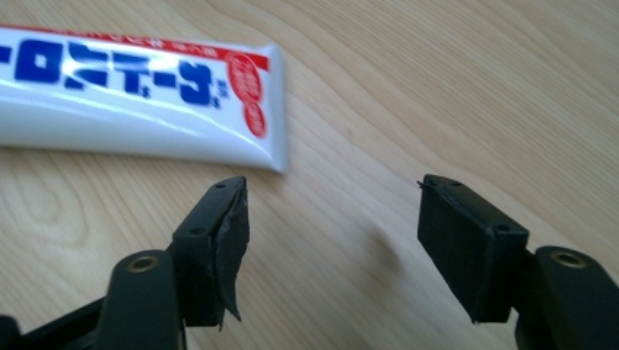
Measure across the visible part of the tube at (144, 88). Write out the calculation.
Actual size ~ 4.3 cm
Endpoints: (140, 154), (148, 39)
Size in the image = sqrt((148 - 140)**2 + (154 - 39)**2) = 115 px
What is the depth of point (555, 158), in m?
0.144
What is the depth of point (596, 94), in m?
0.162
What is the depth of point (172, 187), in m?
0.123
